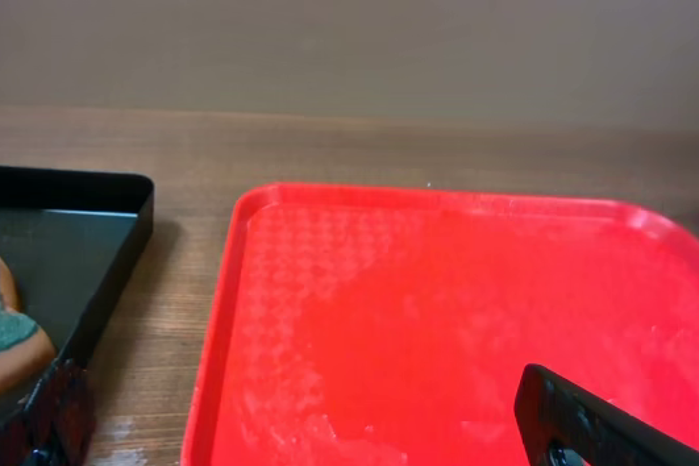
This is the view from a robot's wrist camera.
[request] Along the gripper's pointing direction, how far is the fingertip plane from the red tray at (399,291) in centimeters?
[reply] 20.0cm.
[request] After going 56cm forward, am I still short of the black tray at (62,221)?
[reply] No.
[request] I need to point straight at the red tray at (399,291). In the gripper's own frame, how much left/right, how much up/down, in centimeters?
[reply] 7.1cm right; 10.5cm down.
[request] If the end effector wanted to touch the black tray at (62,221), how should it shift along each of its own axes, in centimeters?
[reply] 20.3cm left; 7.2cm down; 25.5cm forward.
